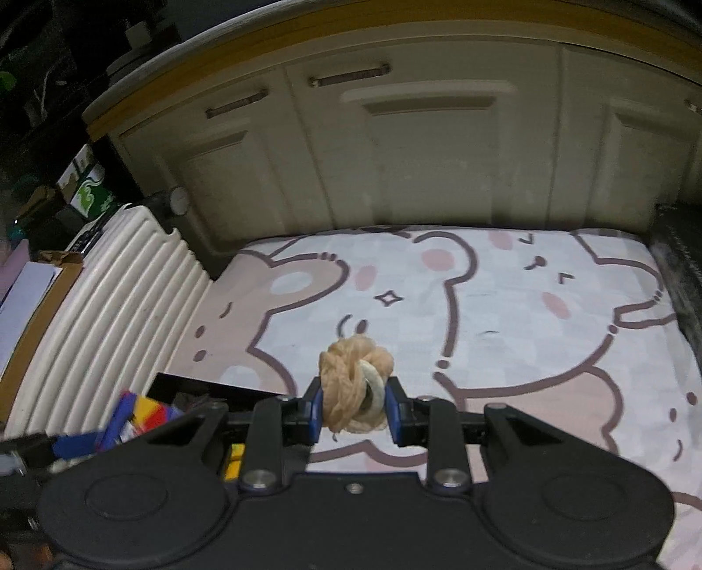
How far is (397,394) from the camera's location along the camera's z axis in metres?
0.114

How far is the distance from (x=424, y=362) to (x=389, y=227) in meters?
0.252

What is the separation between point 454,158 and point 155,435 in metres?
0.459

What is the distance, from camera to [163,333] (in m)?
0.445

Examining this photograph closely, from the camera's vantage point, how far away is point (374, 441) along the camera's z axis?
307 millimetres

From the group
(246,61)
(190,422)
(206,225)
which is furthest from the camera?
(206,225)

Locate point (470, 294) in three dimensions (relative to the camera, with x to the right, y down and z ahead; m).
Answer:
(0.145, -0.017, 0.403)

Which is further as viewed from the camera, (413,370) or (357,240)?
(357,240)

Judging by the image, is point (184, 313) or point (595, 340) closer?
point (595, 340)

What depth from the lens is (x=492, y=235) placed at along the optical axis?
45.8cm

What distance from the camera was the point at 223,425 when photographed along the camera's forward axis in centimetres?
8.1

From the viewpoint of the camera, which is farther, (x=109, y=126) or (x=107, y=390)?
(x=109, y=126)

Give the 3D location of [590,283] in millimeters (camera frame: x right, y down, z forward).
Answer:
(321, -33, 370)

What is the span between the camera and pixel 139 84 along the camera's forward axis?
1.071ft

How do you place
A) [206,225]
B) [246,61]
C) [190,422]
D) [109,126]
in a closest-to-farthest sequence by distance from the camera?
[190,422] → [246,61] → [109,126] → [206,225]

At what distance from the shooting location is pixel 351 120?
394mm

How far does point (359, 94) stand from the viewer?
36.0cm

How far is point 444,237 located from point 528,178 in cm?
15.9

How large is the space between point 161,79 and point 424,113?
378mm

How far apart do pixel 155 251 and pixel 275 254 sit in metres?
0.203

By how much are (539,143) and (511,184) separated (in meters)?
0.081

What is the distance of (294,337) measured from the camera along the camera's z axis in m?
0.423

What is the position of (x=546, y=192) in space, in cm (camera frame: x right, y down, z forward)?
(28.4, -17.3, 41.3)
